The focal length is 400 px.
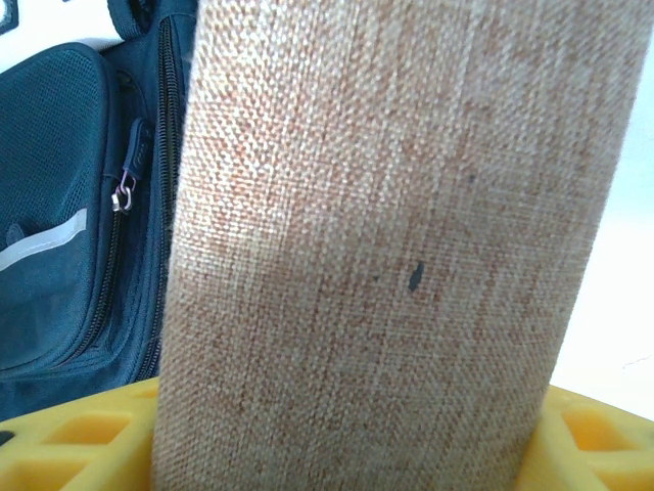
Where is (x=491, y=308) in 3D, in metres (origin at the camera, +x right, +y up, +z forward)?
(0.024, -0.009, 0.059)

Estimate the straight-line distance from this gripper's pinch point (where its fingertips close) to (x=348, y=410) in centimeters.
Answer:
3.6

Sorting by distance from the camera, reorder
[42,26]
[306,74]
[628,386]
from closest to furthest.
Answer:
[306,74] → [628,386] → [42,26]

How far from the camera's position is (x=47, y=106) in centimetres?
21.6

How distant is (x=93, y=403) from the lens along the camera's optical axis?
6.8 cm

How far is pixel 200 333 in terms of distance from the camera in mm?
58

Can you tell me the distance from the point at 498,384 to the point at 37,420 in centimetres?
7.2

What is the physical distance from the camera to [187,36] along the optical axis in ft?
0.659

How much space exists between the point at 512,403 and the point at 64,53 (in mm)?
257

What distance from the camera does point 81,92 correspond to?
20.9 cm

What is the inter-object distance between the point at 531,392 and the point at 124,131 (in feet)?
0.718

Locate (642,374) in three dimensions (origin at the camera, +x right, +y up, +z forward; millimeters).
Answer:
(140, -57, 176)

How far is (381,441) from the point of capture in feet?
0.197

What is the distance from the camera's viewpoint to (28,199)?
8.65 inches

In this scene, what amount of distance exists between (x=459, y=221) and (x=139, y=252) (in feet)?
0.621

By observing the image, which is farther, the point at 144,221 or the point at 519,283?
the point at 144,221

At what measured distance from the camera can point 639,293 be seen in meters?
0.178

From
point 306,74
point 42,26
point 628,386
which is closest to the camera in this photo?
point 306,74

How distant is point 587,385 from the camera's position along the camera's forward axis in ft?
0.599

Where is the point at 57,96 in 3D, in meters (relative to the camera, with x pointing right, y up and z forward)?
(-0.144, 0.080, 0.214)

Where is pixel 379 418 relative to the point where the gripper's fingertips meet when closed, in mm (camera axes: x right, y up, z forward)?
(7, 8, -34)

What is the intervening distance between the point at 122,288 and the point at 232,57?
0.187 meters

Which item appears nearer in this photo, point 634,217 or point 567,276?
point 567,276

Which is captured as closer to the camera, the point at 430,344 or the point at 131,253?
the point at 430,344

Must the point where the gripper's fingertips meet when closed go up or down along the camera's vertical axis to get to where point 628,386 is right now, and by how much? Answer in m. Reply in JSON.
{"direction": "down", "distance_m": 0.029}

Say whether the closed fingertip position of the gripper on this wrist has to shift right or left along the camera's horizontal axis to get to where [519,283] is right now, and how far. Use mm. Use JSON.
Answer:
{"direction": "right", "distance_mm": 27}

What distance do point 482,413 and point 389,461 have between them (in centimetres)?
1.6
